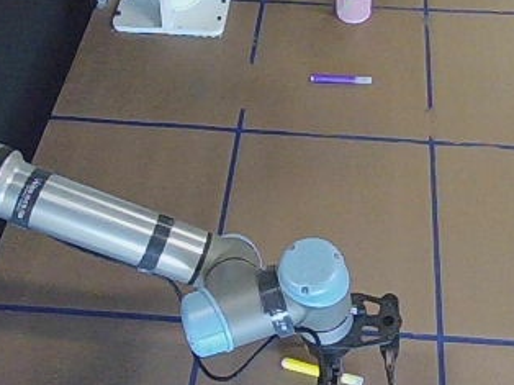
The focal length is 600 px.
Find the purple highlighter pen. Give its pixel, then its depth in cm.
(346, 79), 132.9 cm
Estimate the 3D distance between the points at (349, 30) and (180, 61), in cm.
39.7
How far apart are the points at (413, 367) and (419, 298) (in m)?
0.12
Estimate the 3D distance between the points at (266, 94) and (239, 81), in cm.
7.1
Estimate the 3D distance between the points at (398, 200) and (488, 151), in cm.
22.4
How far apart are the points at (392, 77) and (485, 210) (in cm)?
37.0
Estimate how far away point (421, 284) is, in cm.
106.2
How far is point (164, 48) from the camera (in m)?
1.39
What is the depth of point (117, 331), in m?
1.01
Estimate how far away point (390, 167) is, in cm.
120.0
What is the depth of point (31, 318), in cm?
102.8
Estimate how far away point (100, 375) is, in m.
0.97
